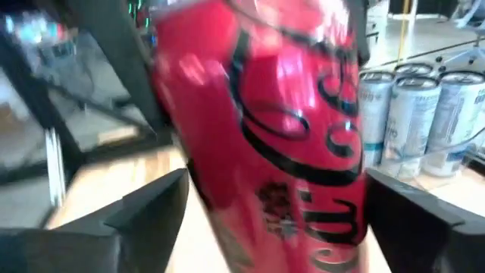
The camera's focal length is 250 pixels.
A vertical partition drawn in the image halfway between the red can at pixel x=256, y=76 and the silver can at pixel x=411, y=68 splits the picture in two. Which part holds the silver can at pixel x=411, y=68: left or right?
right
Compared with the red can at pixel x=256, y=76, which side edge of the frame is the silver can at pixel x=411, y=68 farther from, left or right?
left
